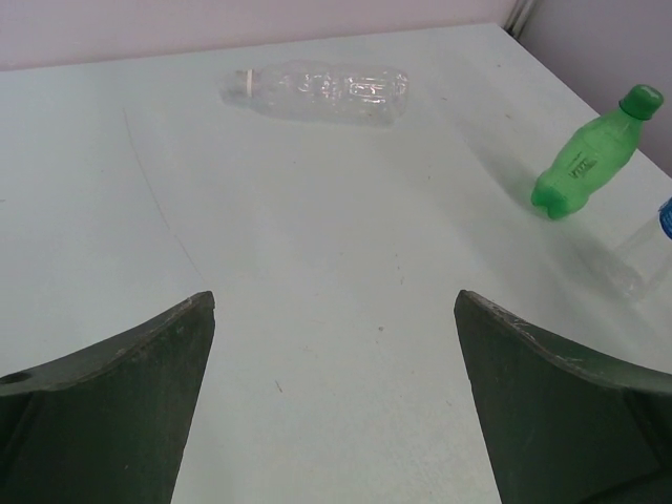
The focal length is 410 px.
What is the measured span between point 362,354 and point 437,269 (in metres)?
0.13

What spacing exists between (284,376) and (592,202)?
1.489 ft

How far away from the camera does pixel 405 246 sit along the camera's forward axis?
0.43 meters

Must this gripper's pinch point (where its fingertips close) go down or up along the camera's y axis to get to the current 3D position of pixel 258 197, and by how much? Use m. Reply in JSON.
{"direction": "up", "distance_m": 0.078}

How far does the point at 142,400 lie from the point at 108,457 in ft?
0.05

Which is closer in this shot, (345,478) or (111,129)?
(345,478)

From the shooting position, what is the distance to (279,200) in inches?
17.31

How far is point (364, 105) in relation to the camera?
0.53 meters

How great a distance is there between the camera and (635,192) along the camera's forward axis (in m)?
0.56

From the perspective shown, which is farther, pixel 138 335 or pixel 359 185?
pixel 359 185

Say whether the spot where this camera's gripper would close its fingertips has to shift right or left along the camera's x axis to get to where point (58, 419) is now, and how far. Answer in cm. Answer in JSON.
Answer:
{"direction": "left", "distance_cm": 4.4}

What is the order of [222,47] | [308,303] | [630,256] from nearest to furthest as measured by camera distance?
[308,303] → [630,256] → [222,47]

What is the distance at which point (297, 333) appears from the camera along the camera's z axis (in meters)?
0.36

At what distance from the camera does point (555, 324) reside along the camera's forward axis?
413mm

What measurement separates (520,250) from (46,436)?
46.9 cm

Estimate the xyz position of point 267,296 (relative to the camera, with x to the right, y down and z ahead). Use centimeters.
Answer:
(-6.6, 3.8, 37.4)

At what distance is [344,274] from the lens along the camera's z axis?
402mm

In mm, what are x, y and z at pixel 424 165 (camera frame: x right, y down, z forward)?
(106, -112, 511)

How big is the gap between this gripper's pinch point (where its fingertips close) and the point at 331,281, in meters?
0.24

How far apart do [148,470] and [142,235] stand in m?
0.33

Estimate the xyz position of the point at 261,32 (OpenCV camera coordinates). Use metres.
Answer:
(-0.112, -0.323, 0.589)

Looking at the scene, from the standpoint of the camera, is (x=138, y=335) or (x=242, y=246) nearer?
(x=138, y=335)

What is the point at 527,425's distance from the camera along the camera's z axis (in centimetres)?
9.3

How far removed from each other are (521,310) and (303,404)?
0.24m

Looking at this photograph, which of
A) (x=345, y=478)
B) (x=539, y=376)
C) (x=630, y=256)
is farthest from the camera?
(x=630, y=256)

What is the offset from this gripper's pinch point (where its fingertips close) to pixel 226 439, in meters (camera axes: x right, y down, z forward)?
(-0.082, 0.119, 0.153)

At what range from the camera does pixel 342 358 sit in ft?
1.16
